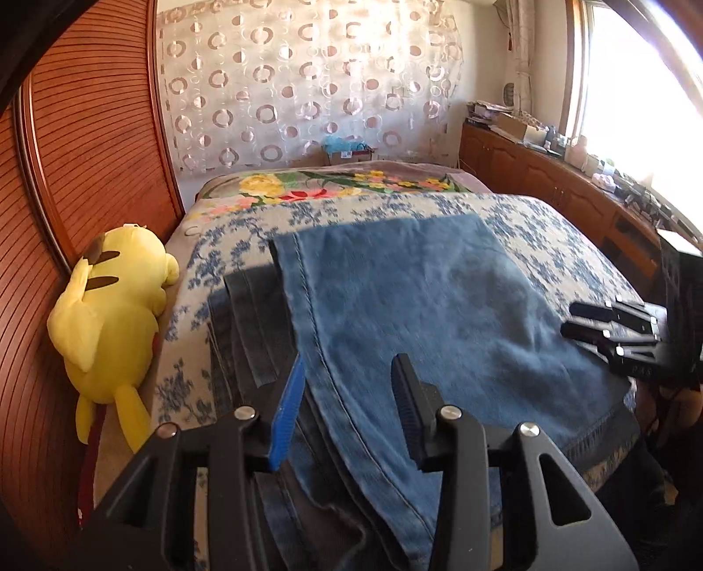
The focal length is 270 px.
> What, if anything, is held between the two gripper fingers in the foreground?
The foreground gripper fingers are open and are not holding anything.
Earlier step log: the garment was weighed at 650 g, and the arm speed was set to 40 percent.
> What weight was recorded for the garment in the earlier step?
650 g
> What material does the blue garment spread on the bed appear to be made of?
Denim fabric
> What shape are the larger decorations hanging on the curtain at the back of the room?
Round rings
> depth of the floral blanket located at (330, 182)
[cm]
116.5
